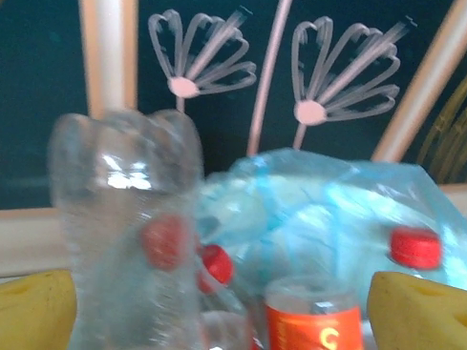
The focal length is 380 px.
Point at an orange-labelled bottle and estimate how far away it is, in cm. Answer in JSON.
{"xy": [313, 326], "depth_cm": 21.1}
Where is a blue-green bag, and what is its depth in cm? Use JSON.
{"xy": [342, 197], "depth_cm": 25.9}
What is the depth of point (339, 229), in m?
0.27
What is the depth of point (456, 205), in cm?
61.9
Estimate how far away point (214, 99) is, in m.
0.39
